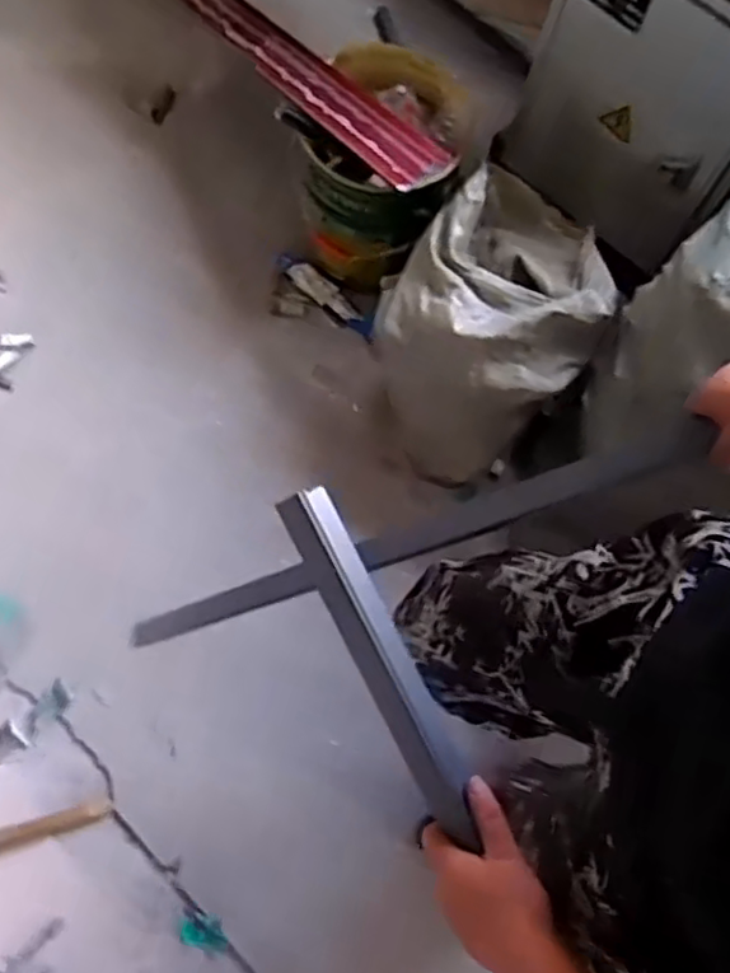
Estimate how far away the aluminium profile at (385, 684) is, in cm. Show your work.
Endpoints: (297, 493), (477, 845)
True size ≈ 29.8 cm
Size in pixels = √((477 − 297)² + (845 − 493)²) = 395 px
Focal length ≈ 800 px
Depth = focal length × true size / size in pixels = 800 × 29.8 / 395 = 60.4 cm
